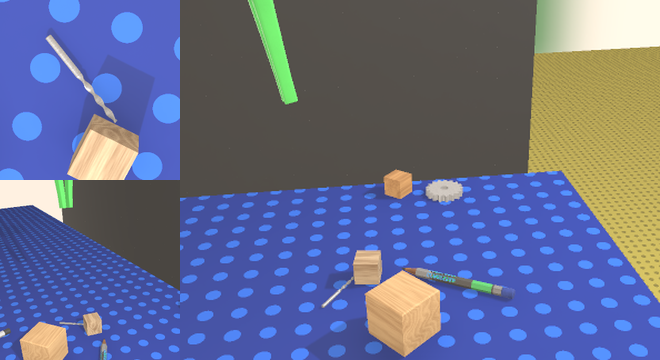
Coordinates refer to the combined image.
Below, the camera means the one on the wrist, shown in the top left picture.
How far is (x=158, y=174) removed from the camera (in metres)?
0.393

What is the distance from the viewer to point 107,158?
1.189ft

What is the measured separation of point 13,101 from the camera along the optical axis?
389 millimetres

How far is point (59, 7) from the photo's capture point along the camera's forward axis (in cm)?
37.3
